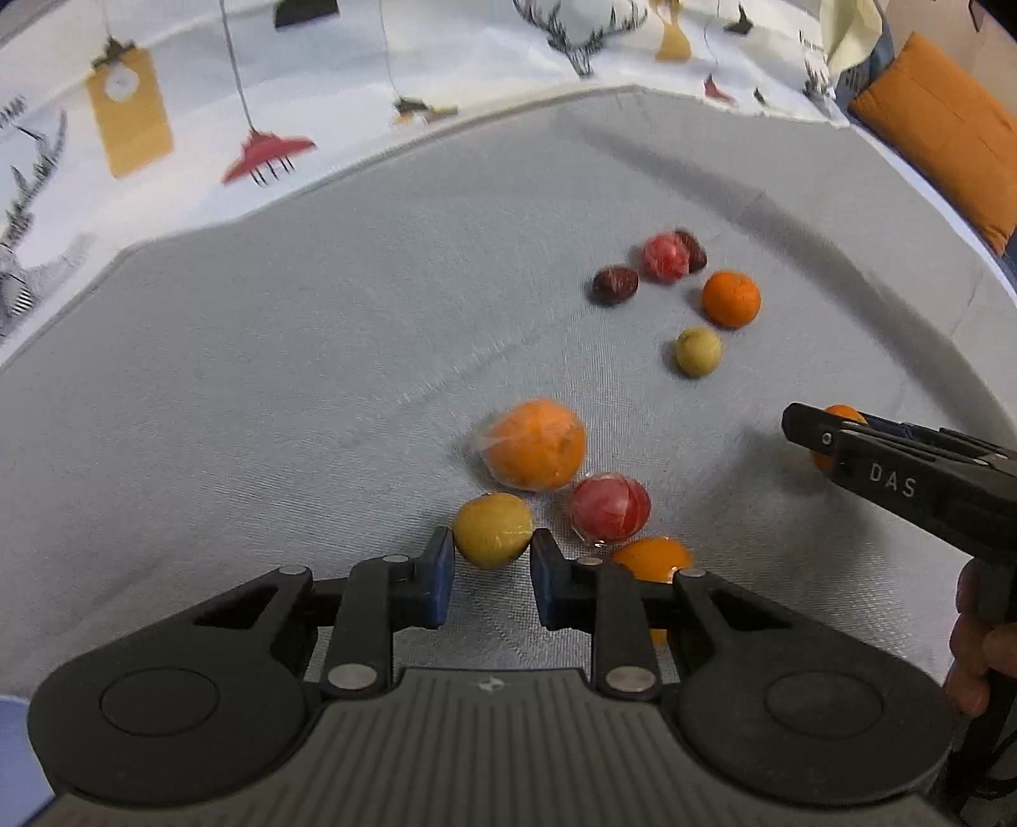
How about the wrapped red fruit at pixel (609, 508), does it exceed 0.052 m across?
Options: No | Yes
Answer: No
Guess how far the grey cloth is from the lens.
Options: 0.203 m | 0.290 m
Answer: 0.203 m
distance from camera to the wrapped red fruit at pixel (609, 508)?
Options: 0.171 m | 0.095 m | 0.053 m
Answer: 0.171 m
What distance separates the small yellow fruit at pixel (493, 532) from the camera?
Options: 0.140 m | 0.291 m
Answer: 0.140 m
